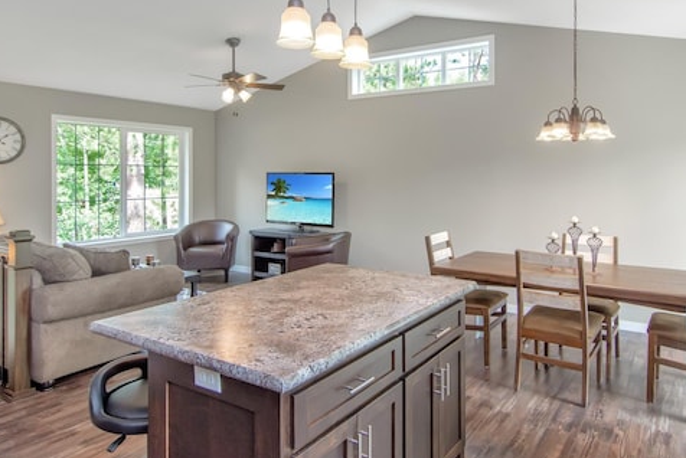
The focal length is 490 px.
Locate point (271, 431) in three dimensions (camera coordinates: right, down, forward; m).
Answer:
(-0.19, 0.54, 1.35)

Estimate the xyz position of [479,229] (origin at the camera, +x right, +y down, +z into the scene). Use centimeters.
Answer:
(150, 0, 530)

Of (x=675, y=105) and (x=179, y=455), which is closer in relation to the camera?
(x=179, y=455)

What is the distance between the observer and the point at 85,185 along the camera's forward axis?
6.41 meters

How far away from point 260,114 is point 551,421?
5.74 meters

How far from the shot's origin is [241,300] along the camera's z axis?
6.79ft

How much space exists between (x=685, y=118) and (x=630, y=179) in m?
0.67

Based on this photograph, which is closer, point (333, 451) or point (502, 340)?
point (333, 451)

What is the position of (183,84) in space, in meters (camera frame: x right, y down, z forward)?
(-2.05, -1.89, 6.45)

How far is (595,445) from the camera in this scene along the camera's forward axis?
2577mm

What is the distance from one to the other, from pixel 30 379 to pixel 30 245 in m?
0.89

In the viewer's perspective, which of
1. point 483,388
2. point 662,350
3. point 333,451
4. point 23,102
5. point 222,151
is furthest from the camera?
point 222,151

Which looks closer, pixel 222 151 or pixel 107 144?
pixel 107 144

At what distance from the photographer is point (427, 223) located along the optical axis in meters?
5.71

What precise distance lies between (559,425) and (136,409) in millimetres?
2257

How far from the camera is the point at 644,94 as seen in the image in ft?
14.0

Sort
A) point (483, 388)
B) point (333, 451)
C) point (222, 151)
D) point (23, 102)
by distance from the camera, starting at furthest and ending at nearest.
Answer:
point (222, 151), point (23, 102), point (483, 388), point (333, 451)

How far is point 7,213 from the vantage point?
5634 mm

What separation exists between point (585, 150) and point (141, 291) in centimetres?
413

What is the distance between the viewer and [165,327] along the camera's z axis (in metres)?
1.69

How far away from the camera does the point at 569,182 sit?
4.71m

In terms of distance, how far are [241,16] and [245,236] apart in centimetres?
351

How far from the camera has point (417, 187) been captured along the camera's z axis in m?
5.77
